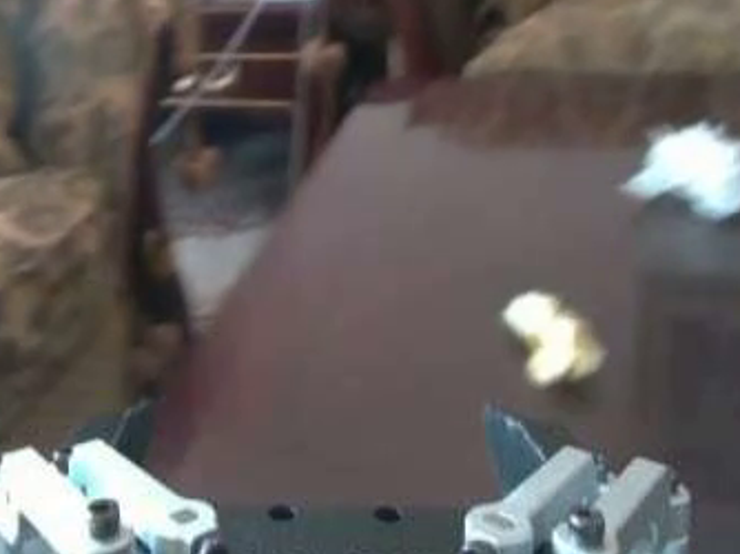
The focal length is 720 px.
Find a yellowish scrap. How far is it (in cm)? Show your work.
Location: (550, 337)
Opposite edges: (524, 348), (586, 323)
Size in the image = √((586 - 524)² + (348 - 323)²) = 67 px
True size ≈ 4.6 cm
Distance = focal length × true size / size in the image = 720 × 4.6 / 67 = 49.4 cm
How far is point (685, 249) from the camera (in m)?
0.574
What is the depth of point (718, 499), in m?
0.361
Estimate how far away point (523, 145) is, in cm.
79.9
